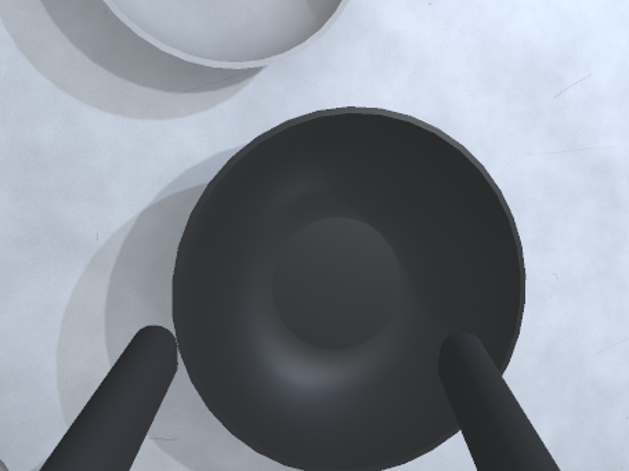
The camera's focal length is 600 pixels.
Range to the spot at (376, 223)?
32.8 cm
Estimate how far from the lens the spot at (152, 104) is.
30.3 cm
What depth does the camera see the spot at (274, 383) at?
30.8 cm
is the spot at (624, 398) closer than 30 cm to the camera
no
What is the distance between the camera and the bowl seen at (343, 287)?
32.5 cm
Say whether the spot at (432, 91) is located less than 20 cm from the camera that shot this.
no
